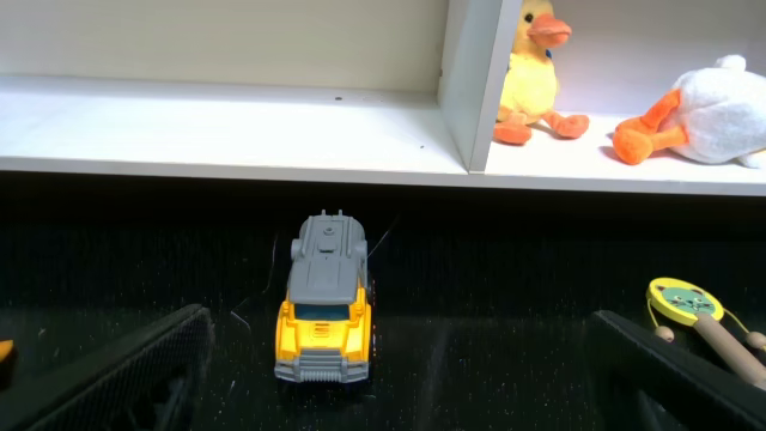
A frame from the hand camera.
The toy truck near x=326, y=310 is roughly 5.3 centimetres across.
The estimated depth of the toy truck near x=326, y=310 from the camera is 23.1 centimetres.
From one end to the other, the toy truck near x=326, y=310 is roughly 10.5 centimetres.
